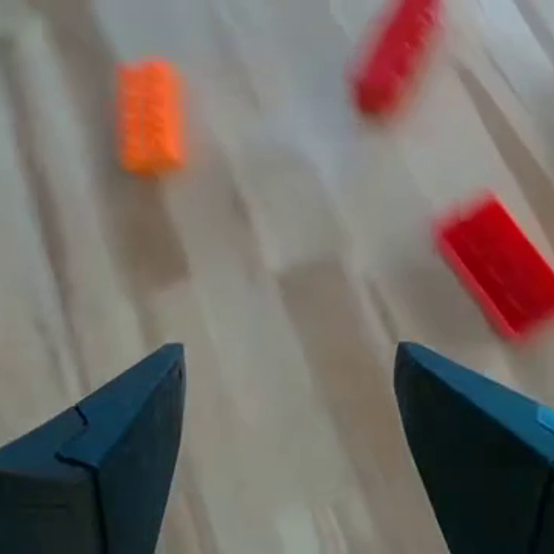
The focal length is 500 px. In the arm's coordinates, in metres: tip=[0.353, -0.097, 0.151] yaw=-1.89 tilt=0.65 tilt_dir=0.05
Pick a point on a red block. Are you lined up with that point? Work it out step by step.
Red block: pixel (503, 270)
Spot straight below the gripper: (349, 385)
Offset right in the picture ~ 0.074 m
Offset up in the picture ~ 0.050 m
Picture right, in the arm's axes = (cos(yaw), sin(yaw)) = (cos(-1.89), sin(-1.89)) = (-0.314, -0.949)
Picture up, in the arm's axes = (-sin(yaw), cos(yaw)) = (0.949, -0.314)
Move = offset right * picture right + offset up * picture up = 0.074 * (-0.314, -0.949) + 0.050 * (0.949, -0.314) = (0.024, -0.086) m
Goal = tip + move = (0.353, -0.097) + (0.024, -0.086) = (0.377, -0.183) m
Distance to move = sqrt(0.024**2 + (-0.086)**2) = 0.089 m
Lined up (within 0.02 m)? 0.089 >= 0.02, so no
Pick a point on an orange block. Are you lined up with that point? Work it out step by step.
Orange block: pixel (151, 82)
Spot straight below the gripper: (349, 385)
Offset right in the picture ~ -0.105 m
Offset up in the picture ~ 0.175 m
Picture right, in the arm's axes = (cos(yaw), sin(yaw)) = (cos(-1.89), sin(-1.89)) = (-0.314, -0.949)
Picture up, in the arm's axes = (-sin(yaw), cos(yaw)) = (0.949, -0.314)
Move = offset right * picture right + offset up * picture up = -0.105 * (-0.314, -0.949) + 0.175 * (0.949, -0.314) = (0.199, 0.045) m
Goal = tip + move = (0.353, -0.097) + (0.199, 0.045) = (0.552, -0.052) m
Distance to move = sqrt(0.199**2 + 0.045**2) = 0.204 m
Lined up (within 0.02 m)? 0.204 >= 0.02, so no
